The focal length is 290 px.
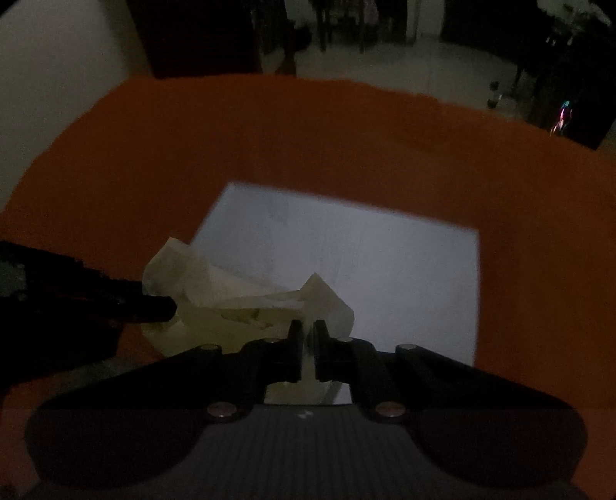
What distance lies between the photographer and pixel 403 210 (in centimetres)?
38.5

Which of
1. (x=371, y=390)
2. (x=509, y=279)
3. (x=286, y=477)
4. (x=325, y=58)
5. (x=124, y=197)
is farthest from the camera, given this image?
(x=325, y=58)

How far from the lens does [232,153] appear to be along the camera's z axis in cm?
47.0

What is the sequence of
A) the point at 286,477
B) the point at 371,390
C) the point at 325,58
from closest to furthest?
the point at 286,477 < the point at 371,390 < the point at 325,58

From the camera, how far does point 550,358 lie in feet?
0.884

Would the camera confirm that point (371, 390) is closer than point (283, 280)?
Yes

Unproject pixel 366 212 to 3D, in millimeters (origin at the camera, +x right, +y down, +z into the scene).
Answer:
(71, -72, 377)

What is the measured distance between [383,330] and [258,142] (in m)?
0.386

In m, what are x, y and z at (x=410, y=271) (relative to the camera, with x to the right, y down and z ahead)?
(0.115, 0.007, 0.329)

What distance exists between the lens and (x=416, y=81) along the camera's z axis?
1522 mm

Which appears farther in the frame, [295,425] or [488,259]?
[488,259]

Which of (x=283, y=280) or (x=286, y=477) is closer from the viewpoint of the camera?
(x=286, y=477)

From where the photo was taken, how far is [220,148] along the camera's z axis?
48.2 cm

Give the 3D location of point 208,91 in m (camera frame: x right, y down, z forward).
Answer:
(-0.270, -0.448, 0.607)

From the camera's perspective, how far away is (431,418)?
5.2cm

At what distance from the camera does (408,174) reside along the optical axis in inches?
16.53

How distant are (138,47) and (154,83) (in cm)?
68.8

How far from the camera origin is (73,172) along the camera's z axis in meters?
0.522

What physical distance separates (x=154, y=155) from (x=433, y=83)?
180.1 centimetres

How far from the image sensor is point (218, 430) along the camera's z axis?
4.9cm

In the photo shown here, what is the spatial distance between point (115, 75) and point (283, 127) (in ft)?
3.978

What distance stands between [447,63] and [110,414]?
2553mm

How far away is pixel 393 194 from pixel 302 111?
275mm
